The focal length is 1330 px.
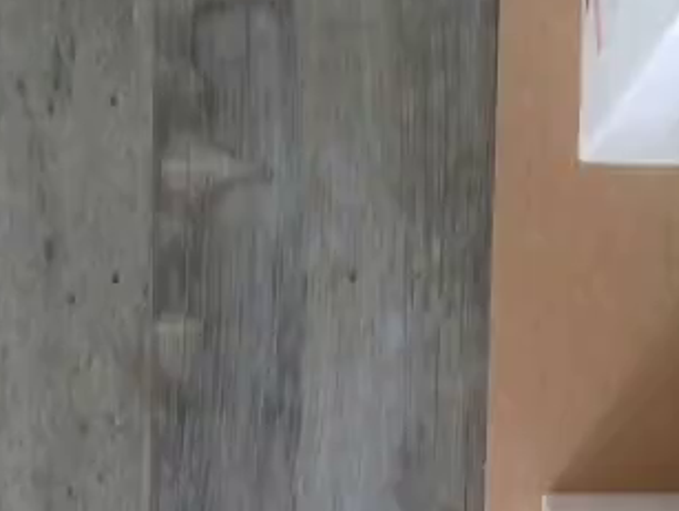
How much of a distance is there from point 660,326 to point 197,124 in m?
0.148

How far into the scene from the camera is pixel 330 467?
37.0cm

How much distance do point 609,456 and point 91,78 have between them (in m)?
0.180

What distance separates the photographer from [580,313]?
295 millimetres

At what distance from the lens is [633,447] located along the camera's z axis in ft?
0.958

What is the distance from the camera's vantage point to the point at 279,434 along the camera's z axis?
0.372 meters

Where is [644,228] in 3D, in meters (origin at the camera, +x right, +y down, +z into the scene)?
(0.068, -0.006, 0.294)

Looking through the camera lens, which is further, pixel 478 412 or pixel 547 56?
pixel 478 412

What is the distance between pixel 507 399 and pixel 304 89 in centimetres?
12.1

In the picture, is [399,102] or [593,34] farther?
[399,102]

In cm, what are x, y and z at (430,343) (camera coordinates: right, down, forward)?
(2.5, 2.5, 36.9)

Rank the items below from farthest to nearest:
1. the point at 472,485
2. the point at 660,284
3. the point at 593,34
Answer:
the point at 472,485 → the point at 660,284 → the point at 593,34

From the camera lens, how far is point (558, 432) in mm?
295

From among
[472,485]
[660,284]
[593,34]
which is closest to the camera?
[593,34]

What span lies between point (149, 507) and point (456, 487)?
0.084m

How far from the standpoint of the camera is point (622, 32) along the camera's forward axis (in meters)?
0.203

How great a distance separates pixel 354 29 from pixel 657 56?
20.7 centimetres

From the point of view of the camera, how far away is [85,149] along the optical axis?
37.9 centimetres

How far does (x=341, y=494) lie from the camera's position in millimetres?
369

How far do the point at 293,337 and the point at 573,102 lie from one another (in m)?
0.115

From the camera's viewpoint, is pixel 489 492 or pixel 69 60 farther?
pixel 69 60

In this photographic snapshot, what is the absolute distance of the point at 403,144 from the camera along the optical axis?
373 mm

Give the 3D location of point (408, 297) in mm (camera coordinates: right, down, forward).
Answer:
(19, 12, 371)
